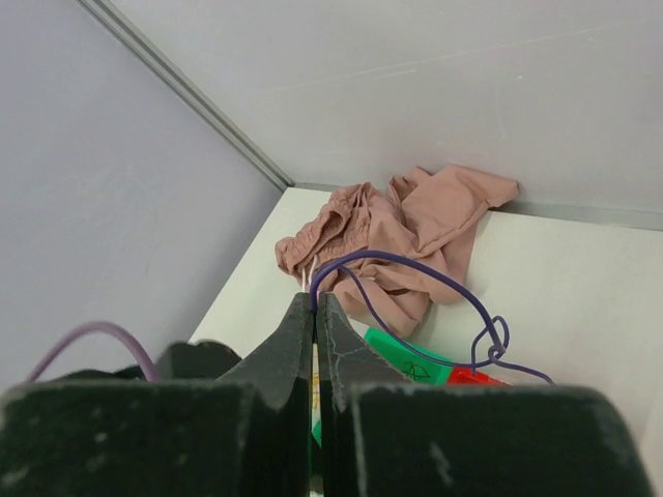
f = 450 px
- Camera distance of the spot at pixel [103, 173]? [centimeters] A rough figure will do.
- 78 centimeters or so.
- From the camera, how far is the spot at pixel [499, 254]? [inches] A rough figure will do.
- Estimated at 23 inches.
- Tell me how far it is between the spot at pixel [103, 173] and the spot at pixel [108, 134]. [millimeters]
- ~69 millimeters
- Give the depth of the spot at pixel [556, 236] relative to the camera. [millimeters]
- Its depth is about 548 millimeters.
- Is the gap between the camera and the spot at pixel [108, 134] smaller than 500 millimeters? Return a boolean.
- False
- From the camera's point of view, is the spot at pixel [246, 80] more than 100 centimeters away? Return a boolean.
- False
